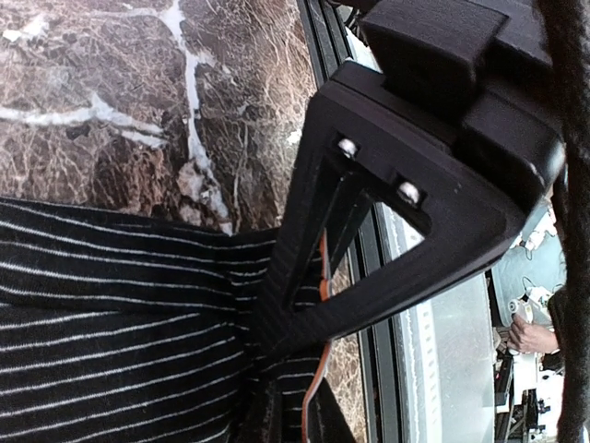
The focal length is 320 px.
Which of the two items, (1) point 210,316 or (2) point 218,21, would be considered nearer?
(1) point 210,316

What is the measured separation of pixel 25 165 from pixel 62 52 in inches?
1.77

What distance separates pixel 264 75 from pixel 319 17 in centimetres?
15.1

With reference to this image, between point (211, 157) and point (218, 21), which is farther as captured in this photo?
point (218, 21)

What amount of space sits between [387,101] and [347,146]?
1.6 centimetres

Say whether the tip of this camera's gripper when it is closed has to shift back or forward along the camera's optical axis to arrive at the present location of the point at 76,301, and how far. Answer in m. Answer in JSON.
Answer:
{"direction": "back", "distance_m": 0.024}

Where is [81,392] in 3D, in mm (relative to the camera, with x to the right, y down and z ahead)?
(-53, 43, 61)

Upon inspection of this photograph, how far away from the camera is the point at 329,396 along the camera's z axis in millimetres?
76

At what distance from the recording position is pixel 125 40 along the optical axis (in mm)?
100

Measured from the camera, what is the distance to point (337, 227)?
106 mm

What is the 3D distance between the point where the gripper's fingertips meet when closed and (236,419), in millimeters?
25

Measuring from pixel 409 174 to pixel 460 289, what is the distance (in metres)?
0.36

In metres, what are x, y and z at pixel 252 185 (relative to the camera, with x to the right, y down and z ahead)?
(-0.015, -0.016, 0.134)

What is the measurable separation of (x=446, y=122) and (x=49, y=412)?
0.394 feet

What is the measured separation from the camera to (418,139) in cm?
6.8

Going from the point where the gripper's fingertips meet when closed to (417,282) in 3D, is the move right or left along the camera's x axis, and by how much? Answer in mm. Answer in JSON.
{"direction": "right", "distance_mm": 28}

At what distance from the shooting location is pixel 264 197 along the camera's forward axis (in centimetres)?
13.7

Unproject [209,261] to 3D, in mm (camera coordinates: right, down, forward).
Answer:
(-26, 13, 105)

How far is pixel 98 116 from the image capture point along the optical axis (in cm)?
8.7

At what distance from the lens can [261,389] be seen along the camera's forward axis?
0.267 feet

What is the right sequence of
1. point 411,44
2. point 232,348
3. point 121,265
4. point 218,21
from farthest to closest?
point 218,21 > point 232,348 > point 121,265 > point 411,44

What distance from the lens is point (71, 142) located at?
0.08 metres

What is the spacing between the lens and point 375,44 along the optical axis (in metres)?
0.06

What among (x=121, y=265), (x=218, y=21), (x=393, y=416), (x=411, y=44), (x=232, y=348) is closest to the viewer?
(x=411, y=44)

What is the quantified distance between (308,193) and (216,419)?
79 millimetres

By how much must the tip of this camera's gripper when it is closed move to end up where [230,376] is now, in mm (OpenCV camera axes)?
(-22, -2, 6)

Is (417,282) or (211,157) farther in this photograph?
(211,157)
